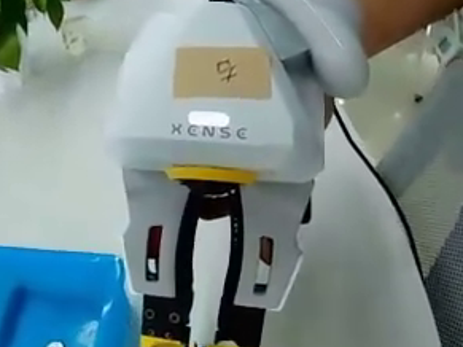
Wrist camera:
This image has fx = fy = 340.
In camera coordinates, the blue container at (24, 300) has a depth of 24.5 cm.
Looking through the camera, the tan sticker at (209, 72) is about 8.9 cm away.
